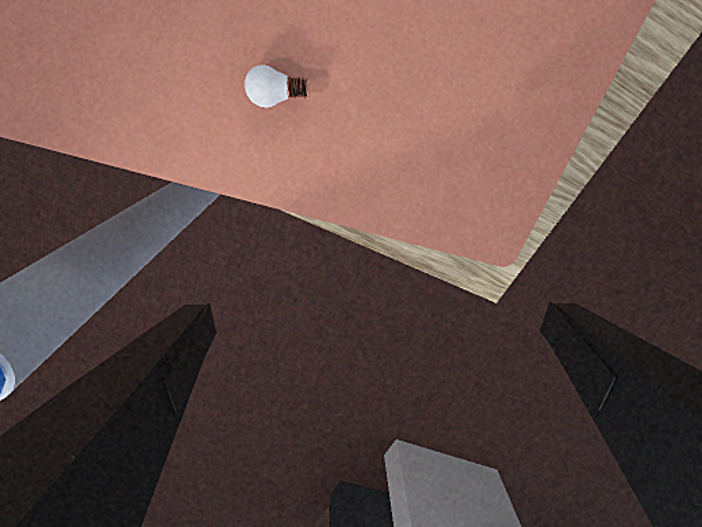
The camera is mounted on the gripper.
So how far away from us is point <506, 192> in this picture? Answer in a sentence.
Point <506, 192> appears at a camera distance of 29.7 centimetres.
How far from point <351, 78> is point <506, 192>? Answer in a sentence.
The distance of point <506, 192> from point <351, 78> is about 15.3 centimetres.
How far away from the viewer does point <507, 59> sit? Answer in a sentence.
The picture puts point <507, 59> at a depth of 25.4 centimetres.
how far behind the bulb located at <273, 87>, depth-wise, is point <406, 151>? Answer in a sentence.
The depth of point <406, 151> minus the depth of the bulb located at <273, 87> comes out to 4.4 centimetres.
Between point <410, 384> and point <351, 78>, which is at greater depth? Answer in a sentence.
Comparing point <410, 384> with point <351, 78>, the object at greater depth is point <410, 384>.
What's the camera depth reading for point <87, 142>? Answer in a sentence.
Point <87, 142> is at a depth of 26.6 centimetres.
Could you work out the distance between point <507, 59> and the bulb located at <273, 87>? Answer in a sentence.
distance from point <507, 59> to the bulb located at <273, 87> is roughly 16.6 centimetres
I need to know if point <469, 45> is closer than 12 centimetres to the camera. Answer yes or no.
No
